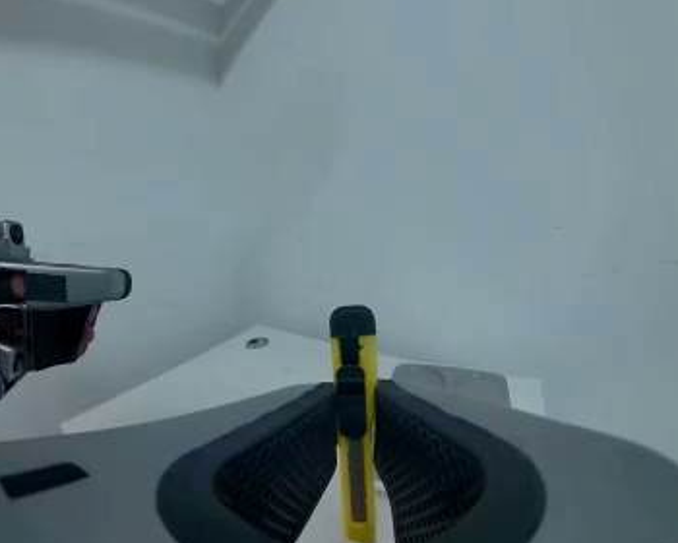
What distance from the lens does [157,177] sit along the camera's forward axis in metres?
0.776

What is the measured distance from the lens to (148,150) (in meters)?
0.737

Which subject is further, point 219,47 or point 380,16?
point 219,47

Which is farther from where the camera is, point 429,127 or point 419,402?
point 429,127

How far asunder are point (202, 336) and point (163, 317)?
15.9 centimetres

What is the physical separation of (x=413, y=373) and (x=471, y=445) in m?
0.456

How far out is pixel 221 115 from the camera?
2.949 ft

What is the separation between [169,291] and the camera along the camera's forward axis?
84.8 centimetres

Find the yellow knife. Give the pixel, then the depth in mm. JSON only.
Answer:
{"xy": [353, 388], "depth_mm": 106}

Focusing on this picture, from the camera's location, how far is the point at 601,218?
17.76 inches

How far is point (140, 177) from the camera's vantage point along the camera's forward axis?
0.733 meters

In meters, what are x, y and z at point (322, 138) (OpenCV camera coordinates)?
(-0.048, -0.350, 0.727)

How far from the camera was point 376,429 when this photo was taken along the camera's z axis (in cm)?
10.5

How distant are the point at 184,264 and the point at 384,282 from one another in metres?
0.622

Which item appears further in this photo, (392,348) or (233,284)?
(233,284)

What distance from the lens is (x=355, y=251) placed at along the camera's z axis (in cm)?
76.1

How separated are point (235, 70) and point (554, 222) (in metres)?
1.036

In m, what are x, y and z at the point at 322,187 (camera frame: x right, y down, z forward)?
(-0.046, -0.225, 0.763)
